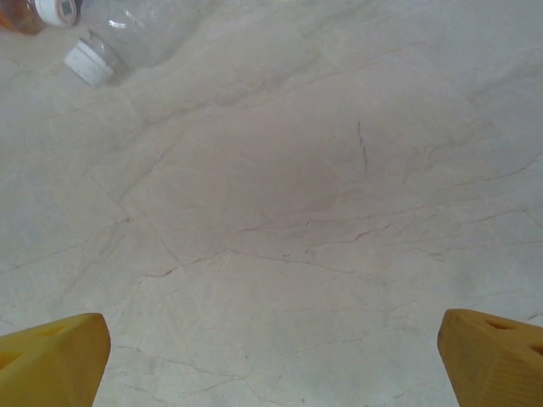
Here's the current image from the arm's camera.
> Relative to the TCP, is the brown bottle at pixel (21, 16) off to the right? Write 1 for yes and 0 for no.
0
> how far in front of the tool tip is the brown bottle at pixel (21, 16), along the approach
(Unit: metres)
0.267
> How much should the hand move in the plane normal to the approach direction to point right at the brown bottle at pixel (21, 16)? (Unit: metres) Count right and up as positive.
(-0.220, 0.093)
